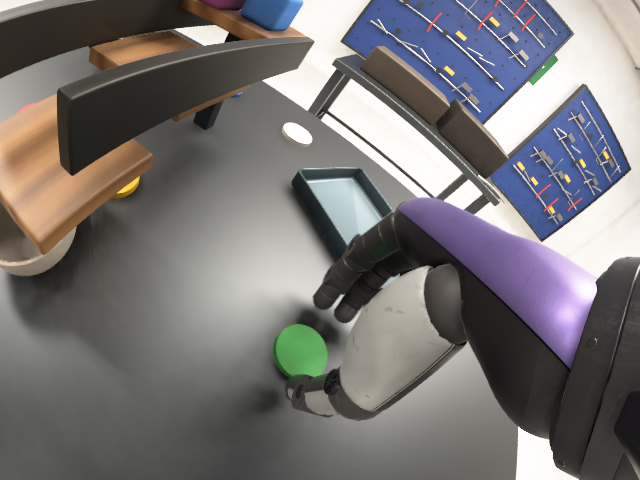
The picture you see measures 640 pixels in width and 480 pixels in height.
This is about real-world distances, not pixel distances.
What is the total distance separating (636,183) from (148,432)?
17.987 feet

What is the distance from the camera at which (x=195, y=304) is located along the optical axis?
258 mm

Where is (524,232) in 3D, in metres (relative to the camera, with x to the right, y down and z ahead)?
(3.134, -0.115, 3.710)

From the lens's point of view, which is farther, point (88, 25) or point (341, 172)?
point (341, 172)

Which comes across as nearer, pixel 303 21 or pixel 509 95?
pixel 509 95

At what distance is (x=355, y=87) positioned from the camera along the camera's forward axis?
3.303 m

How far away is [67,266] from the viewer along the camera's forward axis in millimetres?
199

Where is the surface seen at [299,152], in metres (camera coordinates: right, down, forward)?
(-0.036, -0.155, 0.501)

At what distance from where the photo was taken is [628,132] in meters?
2.151

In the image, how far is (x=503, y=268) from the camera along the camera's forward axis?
93 mm

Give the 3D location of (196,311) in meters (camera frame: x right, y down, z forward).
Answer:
(-0.118, 0.068, 0.255)

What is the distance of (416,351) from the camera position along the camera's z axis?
0.391 ft

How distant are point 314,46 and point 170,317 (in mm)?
3788

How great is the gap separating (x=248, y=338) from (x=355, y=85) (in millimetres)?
3673

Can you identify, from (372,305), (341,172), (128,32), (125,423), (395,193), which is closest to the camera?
(372,305)

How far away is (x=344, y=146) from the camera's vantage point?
24.04 inches

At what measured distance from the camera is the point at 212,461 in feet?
0.598

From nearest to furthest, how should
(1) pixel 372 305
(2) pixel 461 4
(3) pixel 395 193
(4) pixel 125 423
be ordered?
(1) pixel 372 305 → (4) pixel 125 423 → (3) pixel 395 193 → (2) pixel 461 4

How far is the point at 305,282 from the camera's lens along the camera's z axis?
34.8cm

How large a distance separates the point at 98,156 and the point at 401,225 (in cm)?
19.1

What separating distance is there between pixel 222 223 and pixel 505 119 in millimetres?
3823

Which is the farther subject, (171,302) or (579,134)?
(579,134)

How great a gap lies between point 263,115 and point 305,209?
22.8 centimetres
